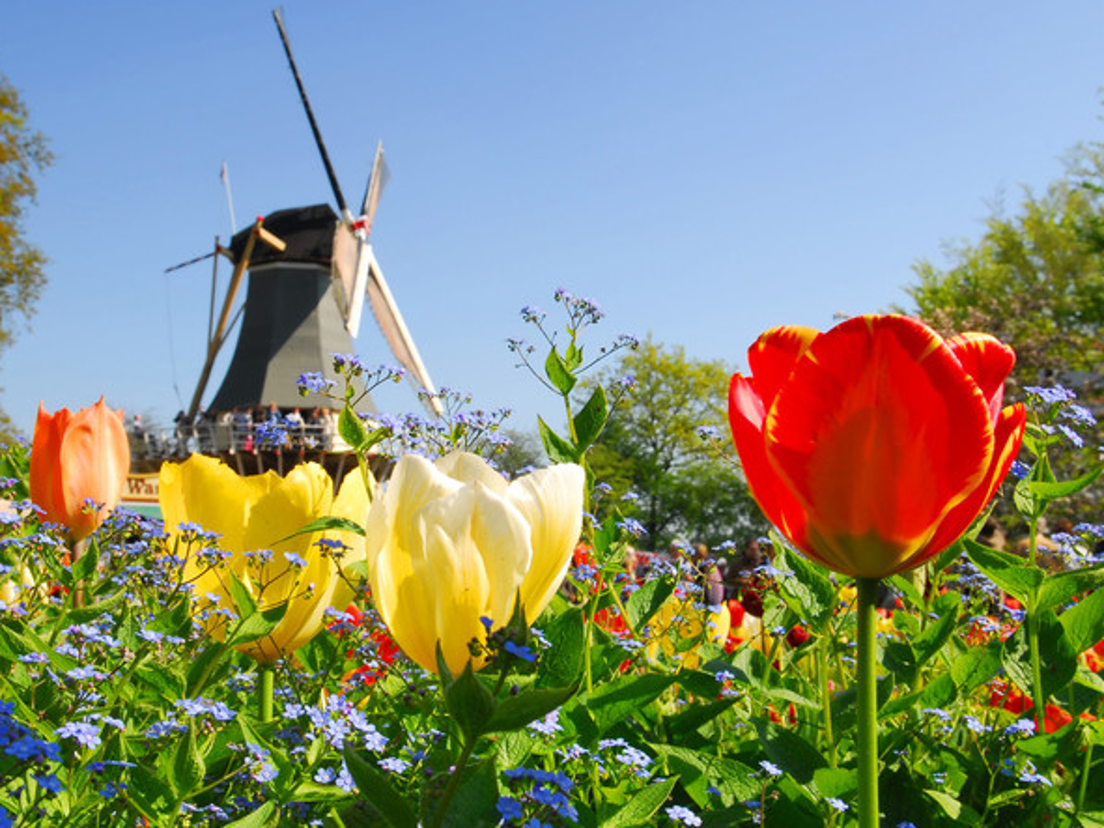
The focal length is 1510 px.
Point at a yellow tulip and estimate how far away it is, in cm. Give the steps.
Pixel: (467, 550)
Edge pixels: (380, 610), (581, 471)
Apparent span = √((581 - 380)² + (610 - 471)²) = 244 px
True span ≈ 7.1 cm
Distance = focal length × true span / apparent span = 1510 × 7.1 / 244 = 43.9 cm
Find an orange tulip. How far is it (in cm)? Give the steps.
Pixel: (873, 436)
Edge pixels: (738, 443), (1022, 432)
Apparent span = √((1022 - 738)² + (443 - 432)²) = 284 px
True span ≈ 8.1 cm
Distance = focal length × true span / apparent span = 1510 × 8.1 / 284 = 43.1 cm
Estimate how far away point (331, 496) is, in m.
0.477
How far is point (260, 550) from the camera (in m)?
0.476
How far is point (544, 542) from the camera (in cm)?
43.9
